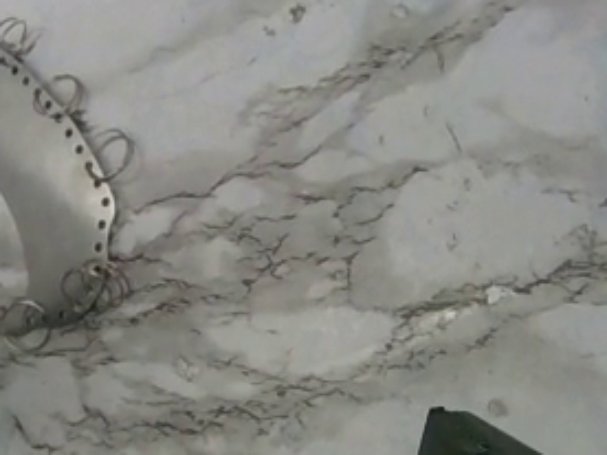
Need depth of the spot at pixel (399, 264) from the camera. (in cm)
The spot at pixel (399, 264) sits 31.0cm from the camera.
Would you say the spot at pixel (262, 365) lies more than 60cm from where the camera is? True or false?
false
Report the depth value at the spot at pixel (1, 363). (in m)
The z-distance from the camera to the spot at pixel (1, 363) is 0.378m.
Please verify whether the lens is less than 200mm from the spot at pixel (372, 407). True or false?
false
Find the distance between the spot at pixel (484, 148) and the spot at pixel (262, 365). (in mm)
The spot at pixel (484, 148) and the spot at pixel (262, 365) are 112mm apart.
